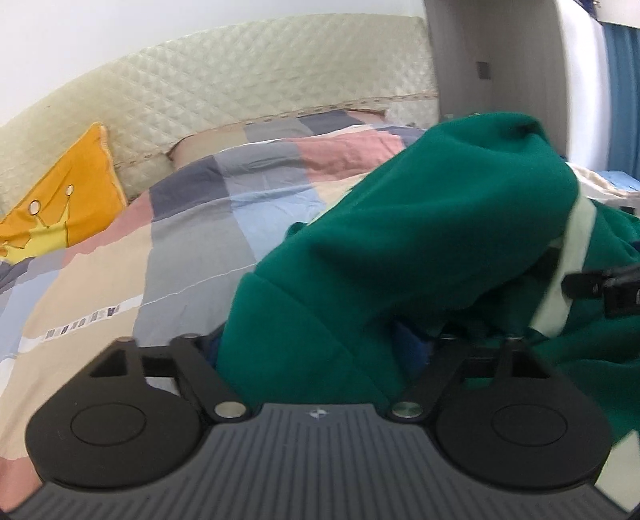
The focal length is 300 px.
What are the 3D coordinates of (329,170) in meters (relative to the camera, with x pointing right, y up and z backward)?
(0.017, 0.154, -0.556)

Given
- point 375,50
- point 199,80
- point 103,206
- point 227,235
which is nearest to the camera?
point 227,235

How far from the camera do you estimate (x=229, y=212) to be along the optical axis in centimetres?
47.9

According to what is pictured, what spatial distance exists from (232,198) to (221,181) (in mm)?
50

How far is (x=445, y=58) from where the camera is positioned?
92.4cm

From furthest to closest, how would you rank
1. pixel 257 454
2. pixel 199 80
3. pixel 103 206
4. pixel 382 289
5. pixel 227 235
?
pixel 199 80 > pixel 103 206 > pixel 227 235 > pixel 382 289 > pixel 257 454

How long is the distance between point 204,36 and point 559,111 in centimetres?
132.9

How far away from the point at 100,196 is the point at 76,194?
0.072 m

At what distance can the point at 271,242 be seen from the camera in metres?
0.390

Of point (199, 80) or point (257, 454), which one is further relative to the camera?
point (199, 80)

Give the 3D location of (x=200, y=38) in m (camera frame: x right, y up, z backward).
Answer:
(-0.350, 0.626, -0.663)

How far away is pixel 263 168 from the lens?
537 millimetres

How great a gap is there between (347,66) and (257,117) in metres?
0.329

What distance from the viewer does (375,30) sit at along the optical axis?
2.607 ft

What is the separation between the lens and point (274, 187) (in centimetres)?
52.6

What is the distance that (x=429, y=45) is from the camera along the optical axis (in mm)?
874

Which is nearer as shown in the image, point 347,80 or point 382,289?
point 382,289

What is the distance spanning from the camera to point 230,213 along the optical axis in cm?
47.6

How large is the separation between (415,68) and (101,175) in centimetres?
105.2

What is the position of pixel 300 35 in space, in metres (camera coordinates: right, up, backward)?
(-0.061, 0.659, -0.739)

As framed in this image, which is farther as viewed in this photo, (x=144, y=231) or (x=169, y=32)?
(x=169, y=32)

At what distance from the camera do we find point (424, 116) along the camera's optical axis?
96.3 cm

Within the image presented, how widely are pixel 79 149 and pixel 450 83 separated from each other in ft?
4.223
